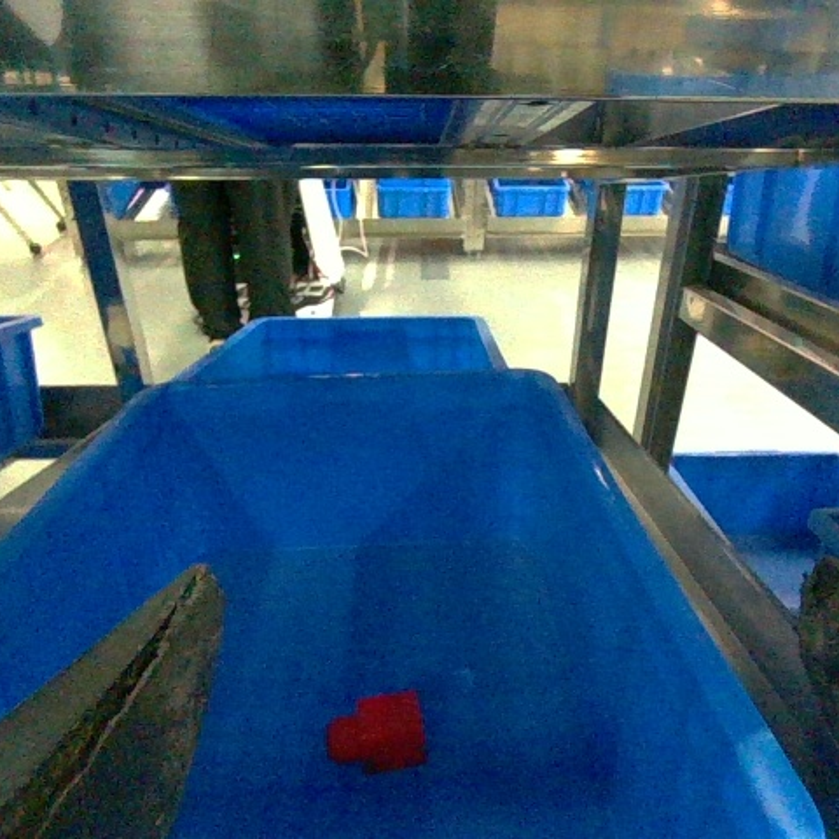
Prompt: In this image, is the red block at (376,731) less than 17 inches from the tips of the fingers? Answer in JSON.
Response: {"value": true}

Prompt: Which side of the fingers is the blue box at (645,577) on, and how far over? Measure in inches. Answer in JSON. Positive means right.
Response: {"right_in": 3}

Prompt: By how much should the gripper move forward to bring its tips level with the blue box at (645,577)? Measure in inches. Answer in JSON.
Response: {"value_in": 7}

